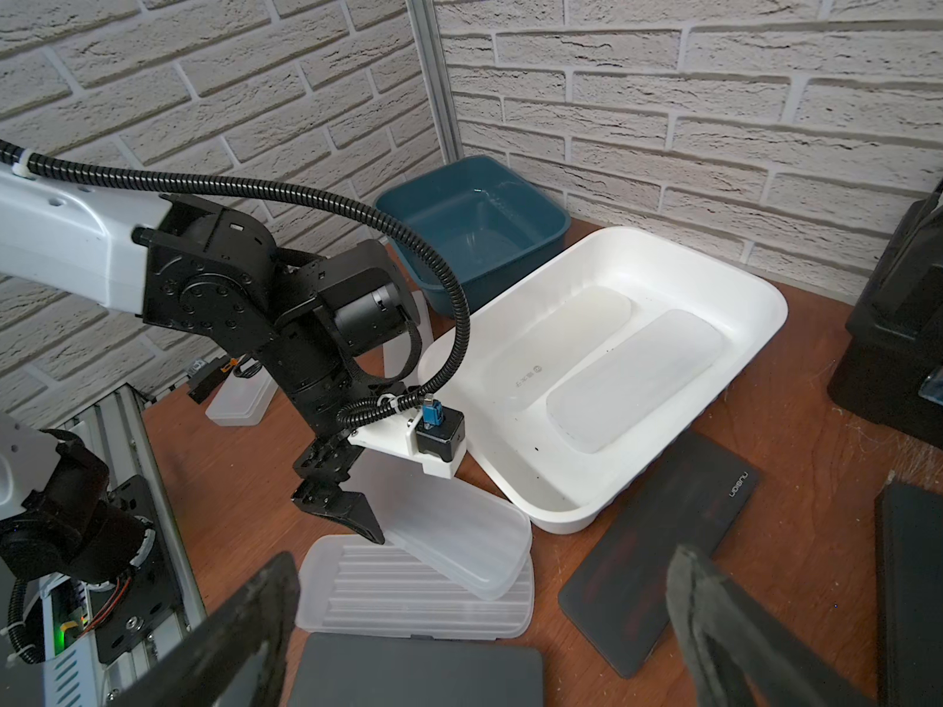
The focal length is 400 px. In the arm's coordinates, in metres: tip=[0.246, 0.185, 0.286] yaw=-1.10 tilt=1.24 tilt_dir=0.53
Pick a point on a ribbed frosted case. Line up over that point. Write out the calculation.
Ribbed frosted case: at (408, 594)
Spot straight below the gripper: (550, 698)
Error right in the image ≈ -0.115 m
Error up in the image ≈ 0.067 m
Image right, in the arm's axes = (cos(yaw), sin(yaw)) = (cos(-1.10), sin(-1.10)) = (0.454, -0.891)
Image up, in the arm's axes = (-sin(yaw), cos(yaw)) = (0.891, 0.454)
Move = error right × image right + error up × image up = -0.115 × (0.454, -0.891) + 0.067 × (0.891, 0.454) = (0.007, 0.133) m
New position = tip + move = (0.246, 0.185) + (0.007, 0.133) = (0.253, 0.318) m
Length of the move = √(0.007² + 0.133²) = 0.133 m
Lined up before moving (within 0.02 m)? 0.133 ≥ 0.02, so no
